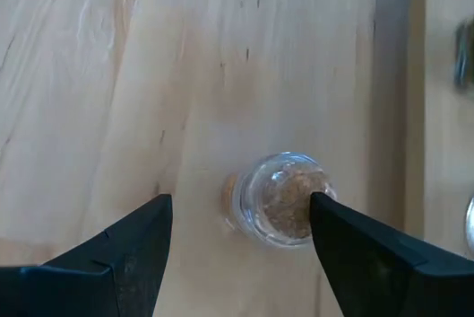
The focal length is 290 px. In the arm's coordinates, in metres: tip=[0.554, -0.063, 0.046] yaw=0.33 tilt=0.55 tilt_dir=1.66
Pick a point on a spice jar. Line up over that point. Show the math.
Spice jar: pixel (267, 191)
Where the gripper would land: (226, 205)
Gap right in the picture ≈ 0.011 m
Gap up in the picture ≈ 0.006 m
Picture right, in the arm's axes = (cos(yaw), sin(yaw)) = (cos(0.33), sin(0.33)) = (0.946, 0.324)
Picture up, in the arm's axes = (-sin(yaw), cos(yaw)) = (-0.324, 0.946)
Move = gap right × picture right + gap up × picture up = 0.011 × (0.946, 0.324) + 0.006 × (-0.324, 0.946) = (0.008, 0.009) m
Target = tip + move = (0.554, -0.063) + (0.008, 0.009) = (0.562, -0.054) m
Length of the move = √(0.008² + 0.009²) = 0.012 m
Lined up already (within 0.02 m)? 0.012 < 0.02, so yes
